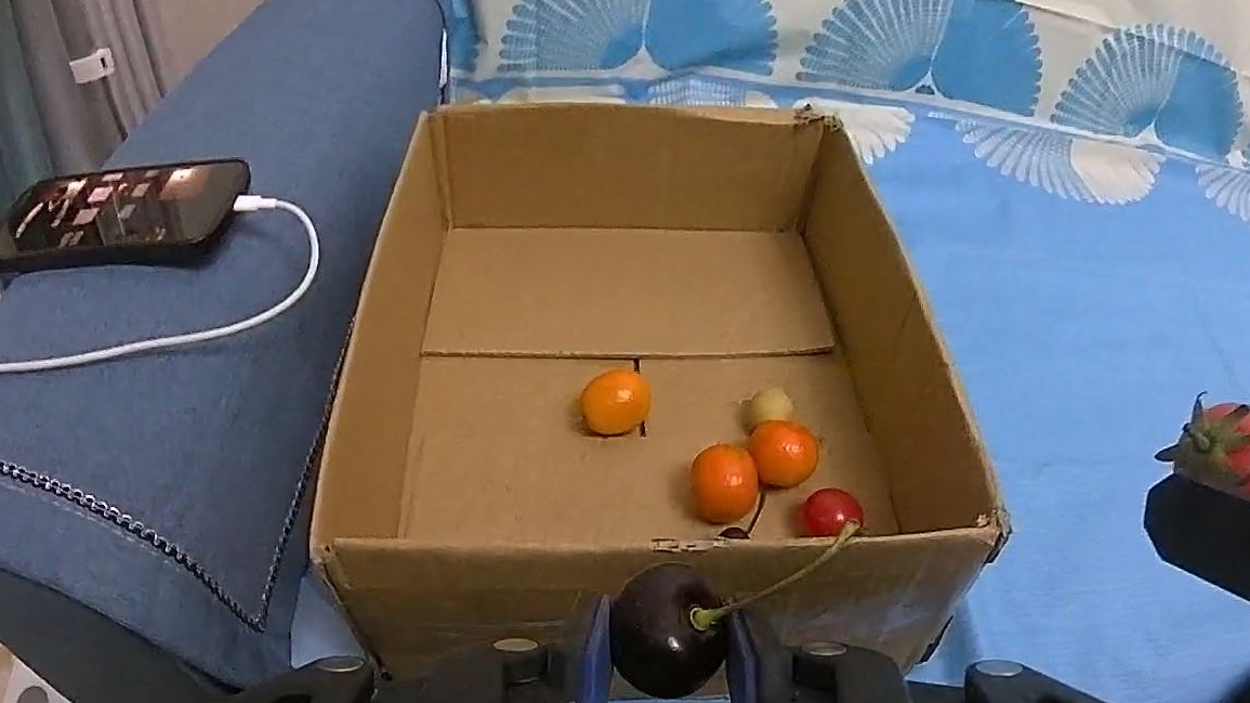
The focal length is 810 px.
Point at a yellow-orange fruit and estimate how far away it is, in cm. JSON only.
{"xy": [616, 401], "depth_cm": 44.5}
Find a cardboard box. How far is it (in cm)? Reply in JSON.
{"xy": [478, 591], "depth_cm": 30.2}
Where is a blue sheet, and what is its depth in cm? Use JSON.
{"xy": [1183, 299], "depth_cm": 62.0}
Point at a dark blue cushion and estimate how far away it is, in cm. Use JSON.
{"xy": [186, 396], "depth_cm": 31.5}
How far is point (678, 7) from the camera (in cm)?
71.2
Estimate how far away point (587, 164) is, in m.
0.539
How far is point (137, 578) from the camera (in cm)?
26.4
